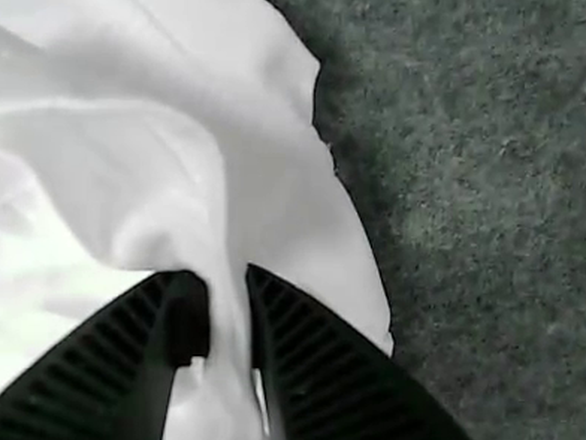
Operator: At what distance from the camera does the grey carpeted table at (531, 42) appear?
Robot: Around 163 millimetres.
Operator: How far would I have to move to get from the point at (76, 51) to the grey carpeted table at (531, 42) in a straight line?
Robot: Around 106 millimetres.
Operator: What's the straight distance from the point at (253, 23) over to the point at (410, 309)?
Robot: Around 86 millimetres.
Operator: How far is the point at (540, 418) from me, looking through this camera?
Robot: Around 202 millimetres.
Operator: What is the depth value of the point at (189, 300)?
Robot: Around 118 millimetres.
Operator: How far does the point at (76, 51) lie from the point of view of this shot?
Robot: Around 147 millimetres.
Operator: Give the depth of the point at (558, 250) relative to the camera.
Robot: Around 183 millimetres.
